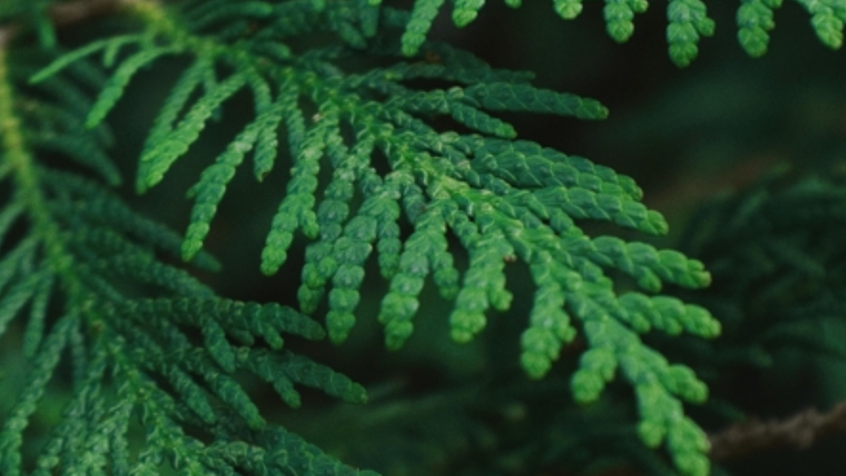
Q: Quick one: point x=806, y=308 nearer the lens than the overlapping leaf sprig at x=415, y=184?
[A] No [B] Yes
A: [A]
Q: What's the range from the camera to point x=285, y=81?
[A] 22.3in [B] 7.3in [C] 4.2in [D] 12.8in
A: [B]
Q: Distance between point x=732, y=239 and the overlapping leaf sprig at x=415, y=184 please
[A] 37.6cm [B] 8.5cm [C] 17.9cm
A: [B]
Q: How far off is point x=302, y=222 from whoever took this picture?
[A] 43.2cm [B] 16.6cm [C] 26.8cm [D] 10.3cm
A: [B]
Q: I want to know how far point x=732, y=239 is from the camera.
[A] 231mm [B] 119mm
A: [A]
